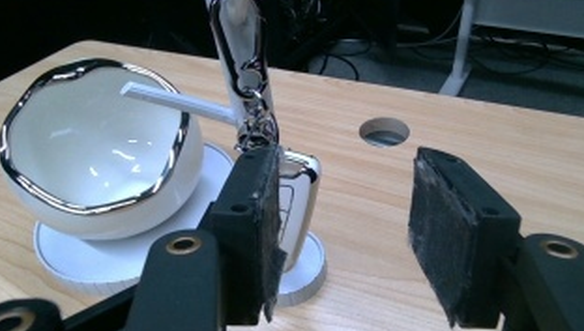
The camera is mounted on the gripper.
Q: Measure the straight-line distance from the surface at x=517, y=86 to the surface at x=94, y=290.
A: 1713 millimeters
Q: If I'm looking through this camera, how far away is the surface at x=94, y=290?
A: 296 millimeters
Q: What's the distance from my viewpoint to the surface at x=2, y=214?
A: 380 millimeters
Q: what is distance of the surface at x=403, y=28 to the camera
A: 2051 millimeters
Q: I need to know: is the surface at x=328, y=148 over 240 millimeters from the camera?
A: yes
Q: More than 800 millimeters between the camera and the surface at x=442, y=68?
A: yes
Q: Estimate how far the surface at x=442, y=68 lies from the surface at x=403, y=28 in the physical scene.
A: 403 millimeters
